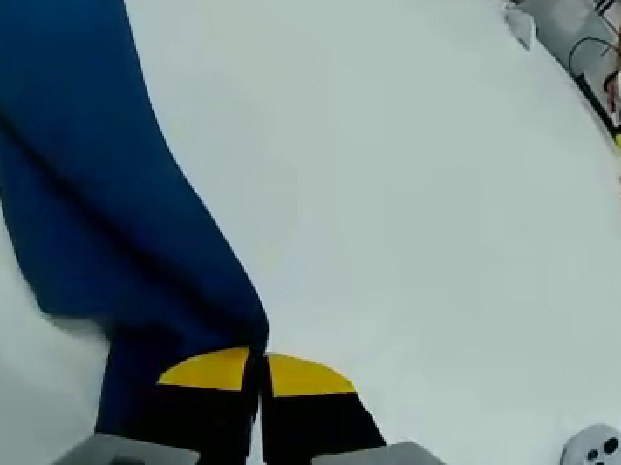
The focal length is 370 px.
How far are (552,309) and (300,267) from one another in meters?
0.238

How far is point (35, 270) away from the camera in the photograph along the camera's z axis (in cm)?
11.0

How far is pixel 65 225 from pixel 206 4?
0.183 m

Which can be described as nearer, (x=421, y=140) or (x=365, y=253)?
(x=365, y=253)

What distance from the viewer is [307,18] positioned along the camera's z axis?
0.825 feet

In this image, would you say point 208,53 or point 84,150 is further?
point 208,53

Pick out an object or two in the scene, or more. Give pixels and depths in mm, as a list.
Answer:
- blue panel [89, 166]: 123 mm

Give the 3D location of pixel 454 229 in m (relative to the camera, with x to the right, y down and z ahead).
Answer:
(0.095, 0.000, 0.231)

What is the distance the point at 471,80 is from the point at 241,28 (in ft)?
0.838

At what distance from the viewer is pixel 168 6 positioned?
19.4 cm

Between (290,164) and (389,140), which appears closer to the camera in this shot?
(290,164)

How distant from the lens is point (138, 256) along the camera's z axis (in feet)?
0.415

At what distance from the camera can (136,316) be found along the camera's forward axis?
0.119 m

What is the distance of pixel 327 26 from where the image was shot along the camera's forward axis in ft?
0.847

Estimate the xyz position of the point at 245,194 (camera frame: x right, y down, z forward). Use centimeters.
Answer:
(-3.0, -1.8, 17.0)

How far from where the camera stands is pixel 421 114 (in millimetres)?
265

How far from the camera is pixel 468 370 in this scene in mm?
195

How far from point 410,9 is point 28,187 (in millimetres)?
408
